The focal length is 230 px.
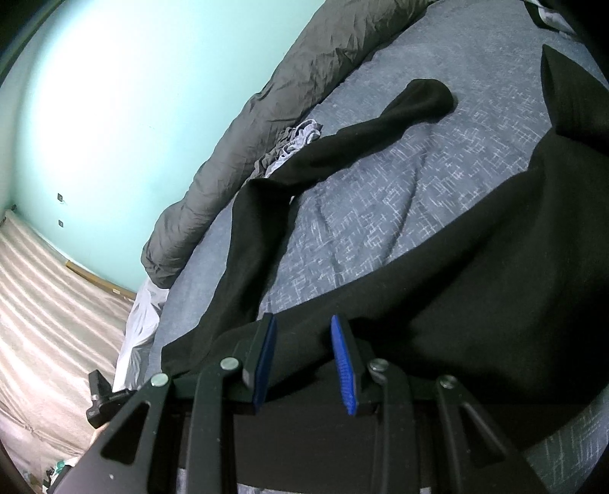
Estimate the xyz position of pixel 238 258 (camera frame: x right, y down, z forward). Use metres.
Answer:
(-0.096, -0.005, 0.336)

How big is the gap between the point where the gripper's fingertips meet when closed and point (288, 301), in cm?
14.8

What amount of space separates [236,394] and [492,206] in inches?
6.56

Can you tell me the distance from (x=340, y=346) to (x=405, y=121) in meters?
0.27

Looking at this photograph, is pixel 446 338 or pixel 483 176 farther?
pixel 483 176

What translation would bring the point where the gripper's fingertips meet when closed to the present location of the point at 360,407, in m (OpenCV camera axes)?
(0.017, 0.011, -0.065)

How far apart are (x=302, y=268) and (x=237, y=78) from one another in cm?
102.2

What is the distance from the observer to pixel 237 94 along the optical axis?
33.16 inches

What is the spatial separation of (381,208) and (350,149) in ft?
0.39

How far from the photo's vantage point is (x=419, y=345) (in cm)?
11.7

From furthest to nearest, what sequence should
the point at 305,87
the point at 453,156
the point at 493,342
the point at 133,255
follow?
the point at 133,255 → the point at 305,87 → the point at 453,156 → the point at 493,342

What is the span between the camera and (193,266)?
0.90 m

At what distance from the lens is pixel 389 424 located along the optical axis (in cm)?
5.1

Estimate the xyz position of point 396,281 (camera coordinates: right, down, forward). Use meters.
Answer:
(0.053, 0.011, 0.129)

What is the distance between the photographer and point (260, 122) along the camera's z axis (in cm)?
70.3

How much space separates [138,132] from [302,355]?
1.37 meters

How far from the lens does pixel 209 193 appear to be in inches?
33.39

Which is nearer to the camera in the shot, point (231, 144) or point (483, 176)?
point (483, 176)

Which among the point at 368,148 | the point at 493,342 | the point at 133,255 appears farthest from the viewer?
the point at 133,255

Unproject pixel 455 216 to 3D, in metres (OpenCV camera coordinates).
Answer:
(0.121, -0.036, 0.157)

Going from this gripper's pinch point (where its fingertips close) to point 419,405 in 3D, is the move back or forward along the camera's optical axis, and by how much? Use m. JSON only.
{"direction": "back", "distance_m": 0.066}

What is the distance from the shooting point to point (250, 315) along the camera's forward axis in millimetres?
315

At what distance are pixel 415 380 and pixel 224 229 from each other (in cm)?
74.9

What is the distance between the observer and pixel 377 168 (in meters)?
0.26

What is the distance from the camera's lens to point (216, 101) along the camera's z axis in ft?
2.80

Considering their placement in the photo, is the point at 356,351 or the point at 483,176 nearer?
the point at 356,351

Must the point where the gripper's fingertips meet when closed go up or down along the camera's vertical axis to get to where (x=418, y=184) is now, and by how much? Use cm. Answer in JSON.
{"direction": "up", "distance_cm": 11.2}
